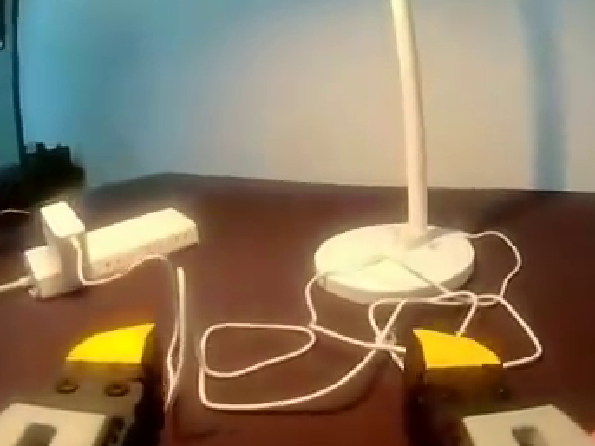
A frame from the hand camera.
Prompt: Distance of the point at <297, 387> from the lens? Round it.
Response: 20 centimetres.

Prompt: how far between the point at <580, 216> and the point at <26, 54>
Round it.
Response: 278 centimetres.

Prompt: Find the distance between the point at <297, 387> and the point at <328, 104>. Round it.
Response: 55 centimetres.

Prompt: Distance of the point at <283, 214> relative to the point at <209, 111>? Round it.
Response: 45 centimetres.

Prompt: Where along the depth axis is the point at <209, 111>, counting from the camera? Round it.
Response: 84 centimetres.

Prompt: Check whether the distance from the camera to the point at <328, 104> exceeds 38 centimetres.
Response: Yep.

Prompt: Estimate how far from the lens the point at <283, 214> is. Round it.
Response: 52 centimetres.

